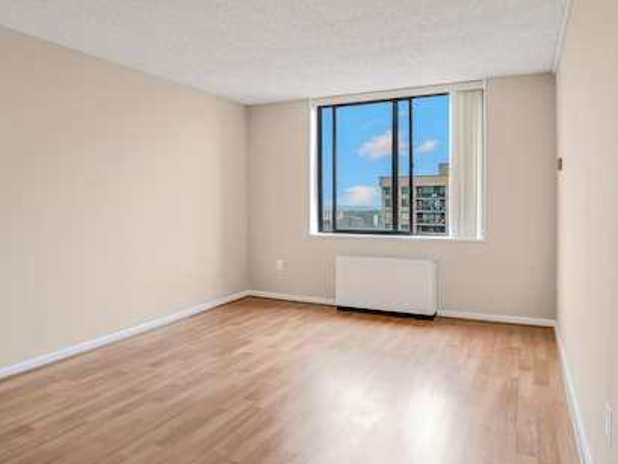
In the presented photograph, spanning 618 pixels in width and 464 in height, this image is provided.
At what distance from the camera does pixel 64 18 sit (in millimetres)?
3164

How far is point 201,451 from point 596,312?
201 cm

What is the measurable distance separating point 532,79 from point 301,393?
380cm

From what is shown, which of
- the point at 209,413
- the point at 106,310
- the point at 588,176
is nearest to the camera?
the point at 588,176

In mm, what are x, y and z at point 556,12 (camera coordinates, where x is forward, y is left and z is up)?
(3062, -1699, 1503)

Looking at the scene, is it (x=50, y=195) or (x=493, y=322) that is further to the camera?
(x=493, y=322)

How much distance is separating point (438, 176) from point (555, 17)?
7.29 feet

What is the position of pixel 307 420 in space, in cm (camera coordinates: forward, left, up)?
(267, 1, -111)

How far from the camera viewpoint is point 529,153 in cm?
456

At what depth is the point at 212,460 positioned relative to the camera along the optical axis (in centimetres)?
227

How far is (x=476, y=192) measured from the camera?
16.1 ft

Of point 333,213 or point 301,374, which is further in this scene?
point 333,213

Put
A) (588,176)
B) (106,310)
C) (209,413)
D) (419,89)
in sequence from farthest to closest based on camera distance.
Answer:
(419,89)
(106,310)
(209,413)
(588,176)

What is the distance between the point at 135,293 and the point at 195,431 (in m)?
2.23

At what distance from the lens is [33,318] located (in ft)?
11.7

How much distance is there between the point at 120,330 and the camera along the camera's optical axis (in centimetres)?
430

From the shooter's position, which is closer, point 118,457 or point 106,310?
point 118,457

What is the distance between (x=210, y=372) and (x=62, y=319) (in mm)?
1388

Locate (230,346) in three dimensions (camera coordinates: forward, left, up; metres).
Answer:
(4.05, 0.70, -1.02)

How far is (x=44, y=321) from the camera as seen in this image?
3649 millimetres

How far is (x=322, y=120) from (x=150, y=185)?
93.4 inches

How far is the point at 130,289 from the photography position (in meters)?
4.40

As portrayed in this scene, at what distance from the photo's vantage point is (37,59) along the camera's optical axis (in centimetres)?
354
